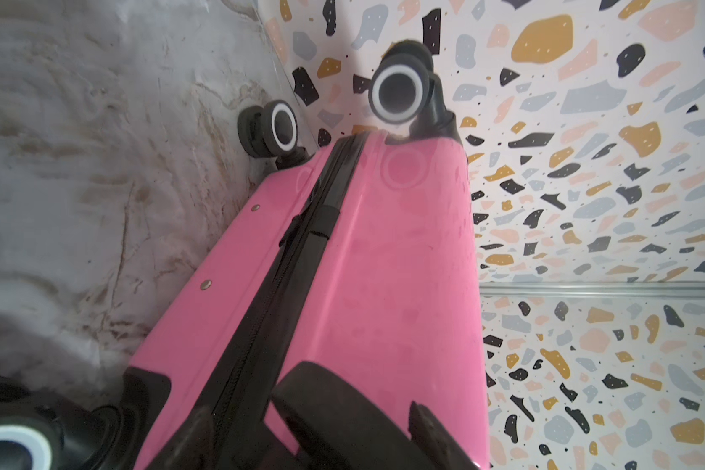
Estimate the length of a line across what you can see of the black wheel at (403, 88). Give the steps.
Physical size ≈ 4.8 cm
Endpoints: (371, 81), (428, 95)
Apparent size = √((428 - 371)² + (95 - 81)²) = 59 px
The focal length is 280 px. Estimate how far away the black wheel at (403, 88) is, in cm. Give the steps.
Distance from the camera = focal length · physical size / apparent size = 280 · 4.8 / 59 = 22.8 cm
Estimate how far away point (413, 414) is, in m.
0.090
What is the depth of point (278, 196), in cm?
27.5
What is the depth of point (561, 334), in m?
0.730
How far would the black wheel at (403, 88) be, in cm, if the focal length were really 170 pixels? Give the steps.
Distance from the camera = focal length · physical size / apparent size = 170 · 4.8 / 59 = 13.8 cm
